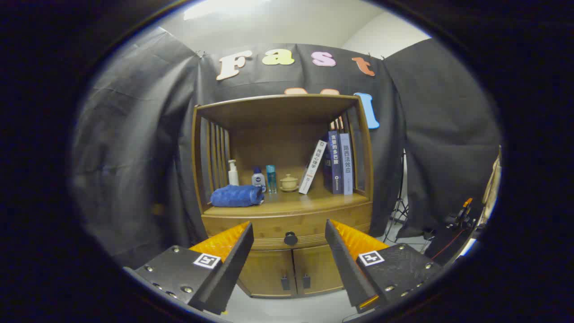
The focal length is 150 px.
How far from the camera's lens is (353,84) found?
0.841 meters

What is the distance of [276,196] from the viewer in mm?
590

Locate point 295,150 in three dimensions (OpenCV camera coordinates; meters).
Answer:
(0.028, -0.098, 0.753)

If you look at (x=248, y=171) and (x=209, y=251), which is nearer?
(x=209, y=251)

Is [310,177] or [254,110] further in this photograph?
[310,177]

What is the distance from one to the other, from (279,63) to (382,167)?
1115 millimetres

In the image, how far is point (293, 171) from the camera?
75.3 centimetres

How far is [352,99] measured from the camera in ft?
1.381

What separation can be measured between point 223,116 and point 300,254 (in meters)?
0.620

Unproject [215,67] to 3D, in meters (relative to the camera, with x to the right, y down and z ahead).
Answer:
(-0.570, -0.874, 0.750)

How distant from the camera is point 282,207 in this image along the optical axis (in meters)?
0.448

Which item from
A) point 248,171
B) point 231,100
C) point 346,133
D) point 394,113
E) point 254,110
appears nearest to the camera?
point 231,100

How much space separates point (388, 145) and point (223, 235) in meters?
1.075

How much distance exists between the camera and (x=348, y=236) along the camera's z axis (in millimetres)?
105

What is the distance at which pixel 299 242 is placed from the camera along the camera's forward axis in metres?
0.388

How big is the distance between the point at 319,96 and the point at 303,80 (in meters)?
0.571

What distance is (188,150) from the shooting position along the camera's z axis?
2.306 ft
